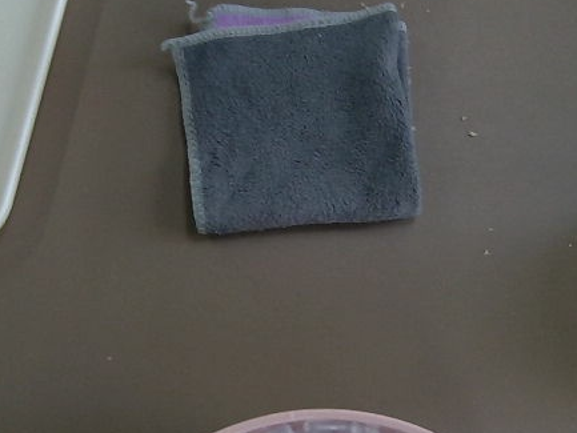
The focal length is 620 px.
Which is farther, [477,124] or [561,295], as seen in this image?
[477,124]

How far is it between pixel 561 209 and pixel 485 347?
8.8 centimetres

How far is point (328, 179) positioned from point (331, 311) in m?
0.071

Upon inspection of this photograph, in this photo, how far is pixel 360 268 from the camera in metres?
0.333

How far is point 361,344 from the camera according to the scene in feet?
1.060

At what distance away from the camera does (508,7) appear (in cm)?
36.9

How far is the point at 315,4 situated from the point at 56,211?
0.189 m

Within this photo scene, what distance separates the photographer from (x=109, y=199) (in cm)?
34.2

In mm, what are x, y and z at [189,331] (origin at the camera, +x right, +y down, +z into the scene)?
(-52, 61, 325)

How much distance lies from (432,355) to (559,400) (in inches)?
2.74

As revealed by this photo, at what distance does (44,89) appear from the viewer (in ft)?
1.168

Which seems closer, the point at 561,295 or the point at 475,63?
the point at 561,295

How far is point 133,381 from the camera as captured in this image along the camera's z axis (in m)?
0.318

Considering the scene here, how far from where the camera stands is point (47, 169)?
34.5cm

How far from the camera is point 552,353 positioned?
32.2cm

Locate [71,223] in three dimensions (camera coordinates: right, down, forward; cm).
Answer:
(-11.9, 0.4, 33.8)

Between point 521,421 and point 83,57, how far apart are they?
1.029ft

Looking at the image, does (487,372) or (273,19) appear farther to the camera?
(273,19)

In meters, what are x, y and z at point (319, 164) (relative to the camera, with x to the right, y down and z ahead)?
(0.017, -0.028, 0.335)

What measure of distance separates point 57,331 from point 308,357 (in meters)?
0.134

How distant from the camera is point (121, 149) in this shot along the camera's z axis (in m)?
0.348
